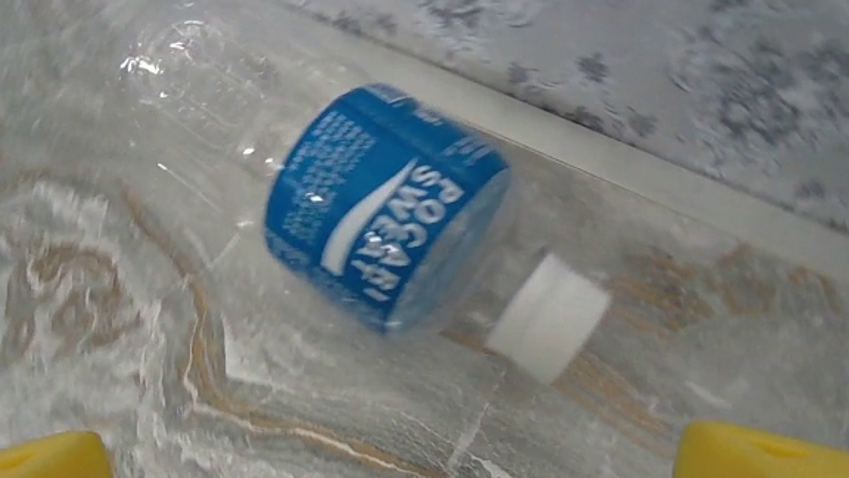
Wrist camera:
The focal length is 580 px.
> Please find the distance between the bottle at (379, 199) and the gripper's fingertips.
0.063 m
> Tell me whether the wallpaper at (674, 15) sits left of the fingers.
nope
> If the hand keeps moving straight where it points, how far until the fingertips are level with the wallpaper at (674, 15)?
0.121 m
